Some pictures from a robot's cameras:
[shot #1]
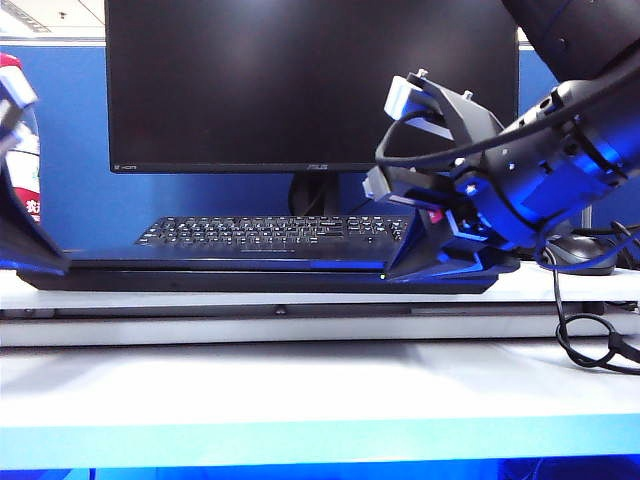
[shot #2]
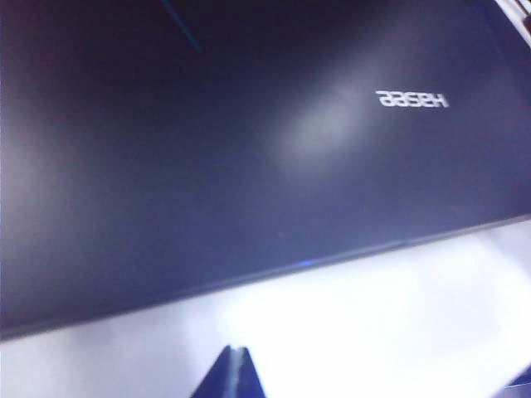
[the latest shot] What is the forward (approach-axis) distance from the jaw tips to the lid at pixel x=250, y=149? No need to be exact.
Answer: Approximately 75 millimetres
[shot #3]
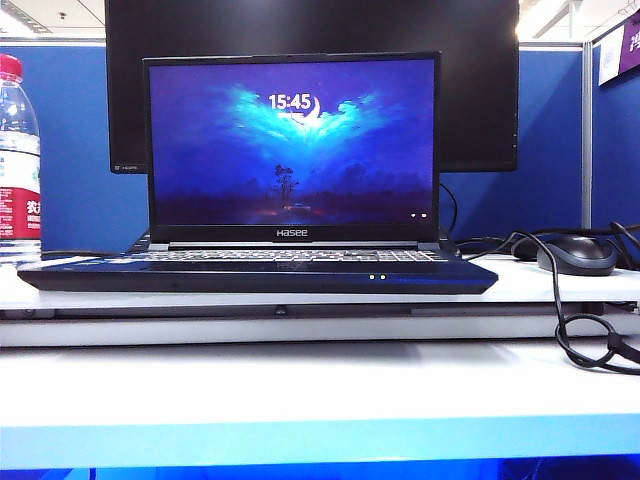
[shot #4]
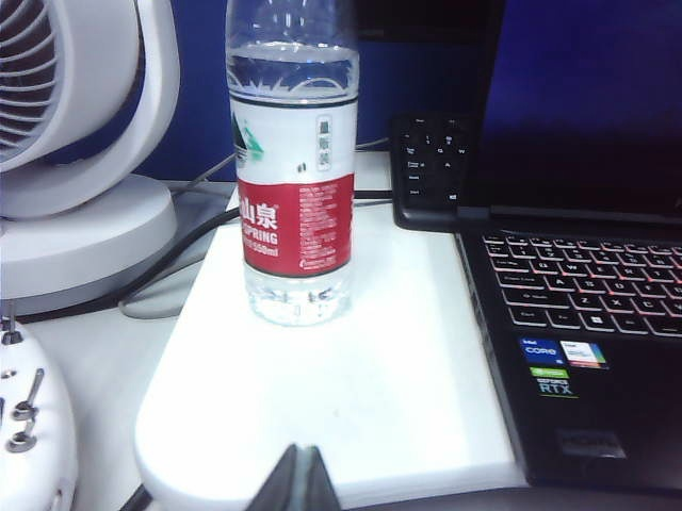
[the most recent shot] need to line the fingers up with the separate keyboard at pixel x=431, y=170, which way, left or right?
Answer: Right
